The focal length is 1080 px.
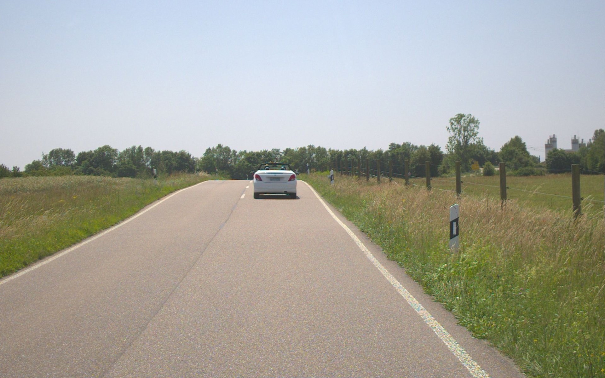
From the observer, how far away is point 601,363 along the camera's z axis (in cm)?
667

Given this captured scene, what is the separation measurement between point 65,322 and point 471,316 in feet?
13.2

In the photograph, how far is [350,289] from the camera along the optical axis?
13.2 meters

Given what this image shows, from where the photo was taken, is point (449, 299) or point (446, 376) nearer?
point (446, 376)

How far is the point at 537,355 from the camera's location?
26.4 feet

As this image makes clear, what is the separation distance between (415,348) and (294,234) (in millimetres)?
13271

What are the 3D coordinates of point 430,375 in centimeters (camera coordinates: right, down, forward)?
(95, 138, 787)

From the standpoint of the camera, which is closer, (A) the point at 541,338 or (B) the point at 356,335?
(A) the point at 541,338

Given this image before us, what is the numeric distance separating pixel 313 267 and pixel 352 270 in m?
0.78

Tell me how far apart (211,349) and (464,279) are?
4.46 metres

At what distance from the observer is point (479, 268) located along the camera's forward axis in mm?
12727

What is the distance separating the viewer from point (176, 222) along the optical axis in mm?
28080

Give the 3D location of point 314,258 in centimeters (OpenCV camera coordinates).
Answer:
(22, 118, 1745)

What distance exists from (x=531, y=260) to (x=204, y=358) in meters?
6.33

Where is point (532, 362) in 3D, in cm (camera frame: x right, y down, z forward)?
(173, 132, 808)

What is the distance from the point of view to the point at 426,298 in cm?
1234

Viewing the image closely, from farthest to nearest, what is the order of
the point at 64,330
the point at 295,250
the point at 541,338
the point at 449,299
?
the point at 295,250, the point at 449,299, the point at 64,330, the point at 541,338

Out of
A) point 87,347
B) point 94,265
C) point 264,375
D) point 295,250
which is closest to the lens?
point 264,375

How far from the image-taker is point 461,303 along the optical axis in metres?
11.3

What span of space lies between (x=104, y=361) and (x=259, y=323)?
2.25 metres

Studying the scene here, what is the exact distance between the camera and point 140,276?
1499 cm

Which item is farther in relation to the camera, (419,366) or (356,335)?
(356,335)

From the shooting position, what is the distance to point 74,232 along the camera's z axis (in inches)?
888
